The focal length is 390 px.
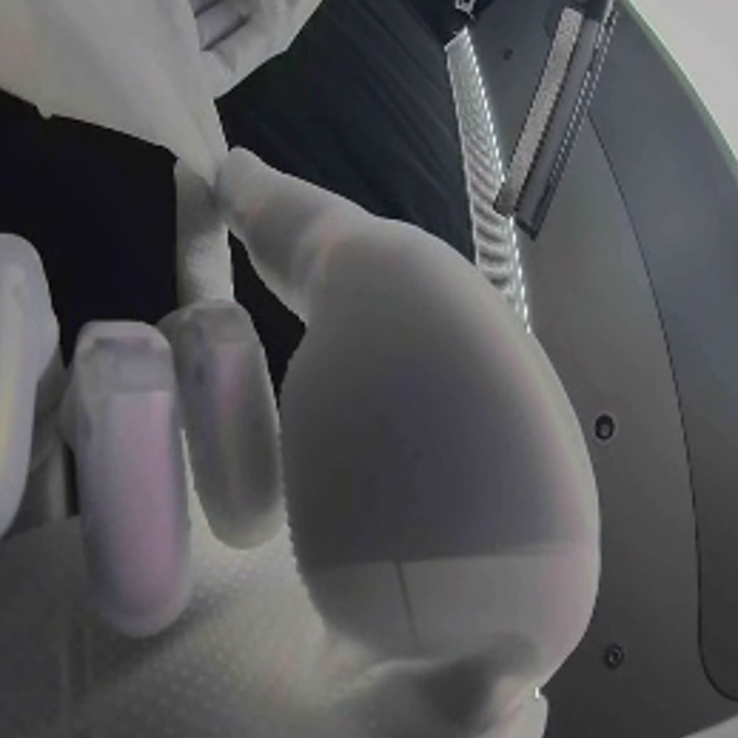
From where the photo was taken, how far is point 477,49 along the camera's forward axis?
223.0cm

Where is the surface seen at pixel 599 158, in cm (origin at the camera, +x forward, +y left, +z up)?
(152.2, -110.3, 70.7)

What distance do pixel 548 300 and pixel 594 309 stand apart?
209 millimetres

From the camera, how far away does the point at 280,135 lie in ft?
3.46

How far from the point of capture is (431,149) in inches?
70.75

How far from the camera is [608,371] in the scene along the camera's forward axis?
1.37 metres

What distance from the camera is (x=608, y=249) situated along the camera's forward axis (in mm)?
1446

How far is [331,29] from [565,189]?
1215mm

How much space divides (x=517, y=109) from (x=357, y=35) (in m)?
0.98

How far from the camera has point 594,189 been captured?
5.021 ft

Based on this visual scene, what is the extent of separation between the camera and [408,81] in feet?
5.90

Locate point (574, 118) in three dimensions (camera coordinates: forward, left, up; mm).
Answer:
(583, -384, 331)

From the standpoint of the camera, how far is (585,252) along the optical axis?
1.52 m

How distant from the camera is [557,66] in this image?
0.60 meters

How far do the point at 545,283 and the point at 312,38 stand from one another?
50.98 inches

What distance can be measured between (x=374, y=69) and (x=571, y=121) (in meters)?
1.28

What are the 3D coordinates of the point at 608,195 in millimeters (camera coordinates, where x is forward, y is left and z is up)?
(1475, -1081, 548)
